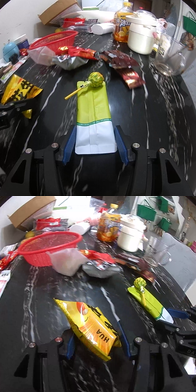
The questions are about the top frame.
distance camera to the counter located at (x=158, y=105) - 150 mm
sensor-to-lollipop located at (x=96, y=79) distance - 151 mm
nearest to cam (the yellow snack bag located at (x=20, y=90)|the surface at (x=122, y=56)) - The yellow snack bag located at (x=20, y=90)
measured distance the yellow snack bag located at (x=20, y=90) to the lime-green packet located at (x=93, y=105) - 133 mm
